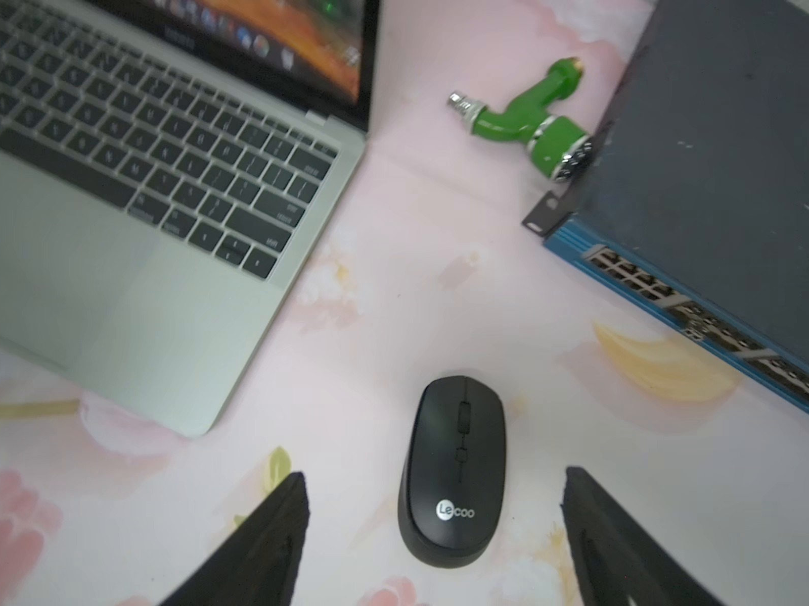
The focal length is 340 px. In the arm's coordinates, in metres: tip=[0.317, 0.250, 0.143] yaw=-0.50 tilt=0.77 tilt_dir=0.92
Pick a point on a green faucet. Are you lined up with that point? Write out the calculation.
Green faucet: at (530, 121)
Spot straight below the gripper: (407, 446)
Gap right in the image ≈ 0.085 m
Gap up in the image ≈ 0.213 m
Image right, in the arm's axes = (cos(yaw), sin(yaw)) = (cos(-0.50), sin(-0.50)) = (0.878, -0.479)
Image up, in the arm's axes = (-sin(yaw), cos(yaw)) = (0.479, 0.878)
Move = gap right × image right + gap up × image up = 0.085 × (0.878, -0.479) + 0.213 × (0.479, 0.878) = (0.177, 0.146) m
Target = tip + move = (0.317, 0.250) + (0.177, 0.146) = (0.494, 0.396) m
Length of the move = √(0.177² + 0.146²) = 0.229 m
Lined up (within 0.02 m)? 0.229 ≥ 0.02, so no
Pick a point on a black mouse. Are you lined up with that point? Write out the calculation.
Black mouse: at (451, 473)
Spot straight below the gripper: (407, 446)
Gap right in the image ≈ 0.025 m
Gap up in the image ≈ -0.014 m
Image right, in the arm's axes = (cos(yaw), sin(yaw)) = (cos(-0.50), sin(-0.50)) = (0.878, -0.479)
Image up, in the arm's axes = (-sin(yaw), cos(yaw)) = (0.479, 0.878)
Move = gap right × image right + gap up × image up = 0.025 × (0.878, -0.479) + (-0.014) × (0.479, 0.878) = (0.015, -0.024) m
Target = tip + move = (0.317, 0.250) + (0.015, -0.024) = (0.332, 0.226) m
Length of the move = √(0.015² + (-0.024)²) = 0.028 m
Lined up (within 0.02 m)? 0.028 ≥ 0.02, so no
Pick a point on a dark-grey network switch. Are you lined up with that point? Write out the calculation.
Dark-grey network switch: at (766, 184)
Spot straight below the gripper: (407, 446)
Gap right in the image ≈ 0.261 m
Gap up in the image ≈ 0.170 m
Image right, in the arm's axes = (cos(yaw), sin(yaw)) = (cos(-0.50), sin(-0.50)) = (0.878, -0.479)
Image up, in the arm's axes = (-sin(yaw), cos(yaw)) = (0.479, 0.878)
Move = gap right × image right + gap up × image up = 0.261 × (0.878, -0.479) + 0.170 × (0.479, 0.878) = (0.311, 0.024) m
Target = tip + move = (0.317, 0.250) + (0.311, 0.024) = (0.628, 0.274) m
Length of the move = √(0.311² + 0.024²) = 0.312 m
Lined up (within 0.02 m)? 0.312 ≥ 0.02, so no
